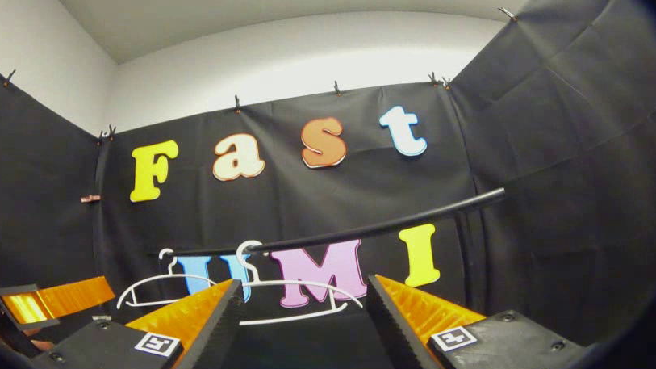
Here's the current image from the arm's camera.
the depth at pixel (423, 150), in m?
About 1.130 meters.
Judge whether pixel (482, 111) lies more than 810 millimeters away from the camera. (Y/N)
Y.
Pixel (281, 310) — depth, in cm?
About 90.6 centimeters.
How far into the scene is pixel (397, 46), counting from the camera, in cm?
About 180.6 centimeters.
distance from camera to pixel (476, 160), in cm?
About 109.8 centimeters.
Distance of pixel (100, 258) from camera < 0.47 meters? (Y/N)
N.
